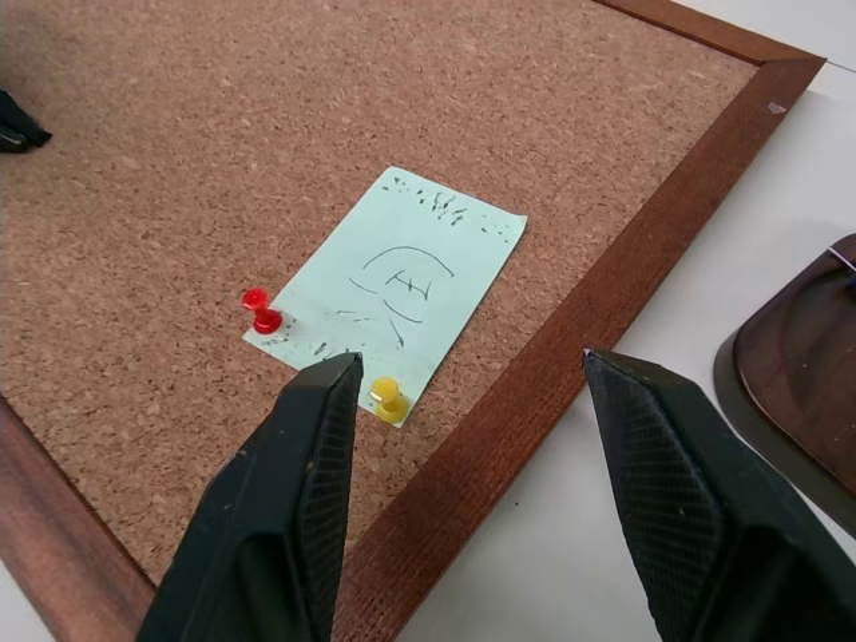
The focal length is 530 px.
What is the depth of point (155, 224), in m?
0.162
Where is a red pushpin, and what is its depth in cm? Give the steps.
Position in the image: (262, 310)
Endpoints: (246, 290), (274, 331)
Size in pixels = √((274 − 246)² + (331 − 290)²) = 50 px
Physical size ≈ 1.4 cm
Distance from the camera = focal length × physical size ÷ size in pixels = 530 × 1.4 ÷ 50 = 14.8 cm
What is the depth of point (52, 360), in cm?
13.8
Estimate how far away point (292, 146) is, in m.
0.180
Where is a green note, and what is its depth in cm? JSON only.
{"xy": [400, 281], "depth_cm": 15.1}
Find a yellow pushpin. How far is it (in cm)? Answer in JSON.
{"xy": [387, 397], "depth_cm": 12.0}
